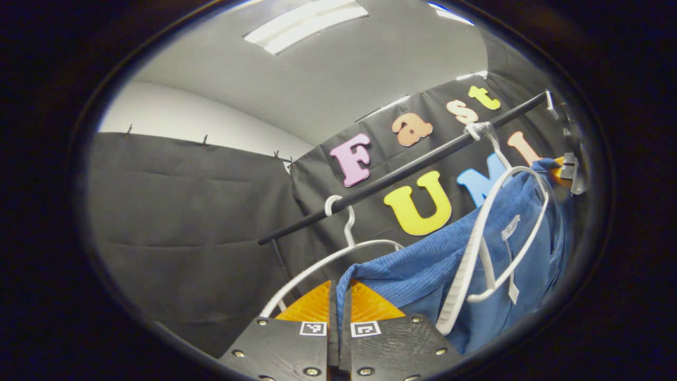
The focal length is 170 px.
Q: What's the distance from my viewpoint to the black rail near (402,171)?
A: In this image, the depth of the black rail near (402,171) is roughly 224 mm.
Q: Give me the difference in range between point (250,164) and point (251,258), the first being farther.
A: Behind point (251,258), at a greater camera distance, sits point (250,164), by 380 mm.
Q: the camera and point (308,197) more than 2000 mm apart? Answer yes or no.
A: No.
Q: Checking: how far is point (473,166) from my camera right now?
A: From where the picture was taken, point (473,166) is about 646 mm away.
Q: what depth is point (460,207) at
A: Point (460,207) has a depth from the camera of 659 mm.
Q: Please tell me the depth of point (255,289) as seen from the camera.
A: Point (255,289) has a depth from the camera of 598 mm.
